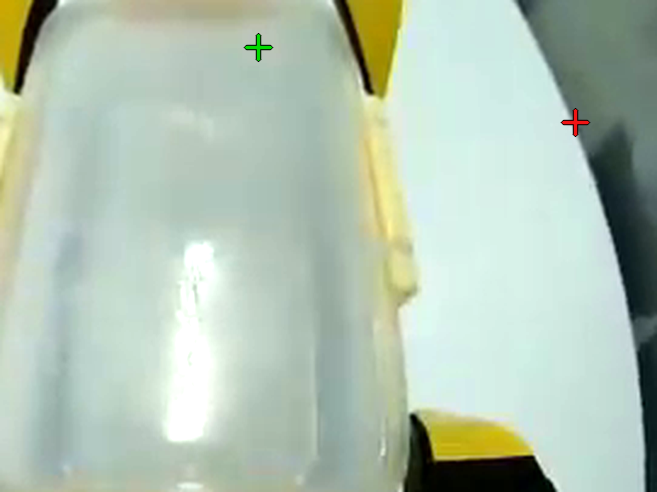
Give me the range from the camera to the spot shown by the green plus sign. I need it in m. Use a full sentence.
The distance from the camera to the spot shown by the green plus sign comes out to 0.152 metres.

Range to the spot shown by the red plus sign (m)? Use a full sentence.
The estimated depth of the spot shown by the red plus sign from the camera is 0.306 metres.

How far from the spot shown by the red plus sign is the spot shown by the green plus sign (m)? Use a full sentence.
The Euclidean distance from the spot shown by the green plus sign to the spot shown by the red plus sign measures 0.244 metres.

